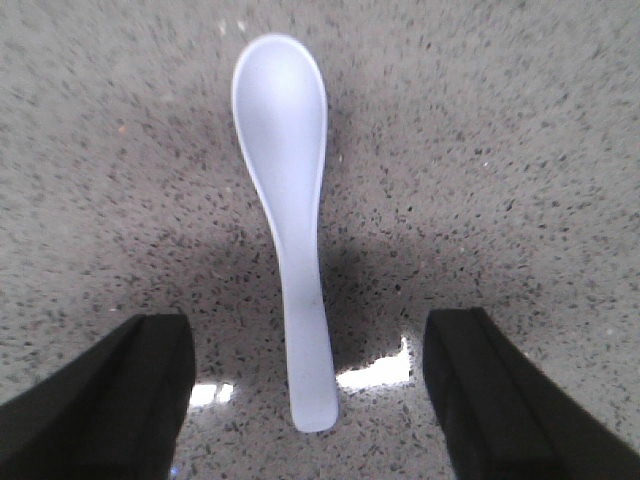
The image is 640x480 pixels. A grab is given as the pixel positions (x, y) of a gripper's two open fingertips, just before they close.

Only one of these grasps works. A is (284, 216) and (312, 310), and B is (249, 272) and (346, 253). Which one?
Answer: B

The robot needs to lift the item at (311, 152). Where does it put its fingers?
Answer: [[242, 237], [343, 227]]

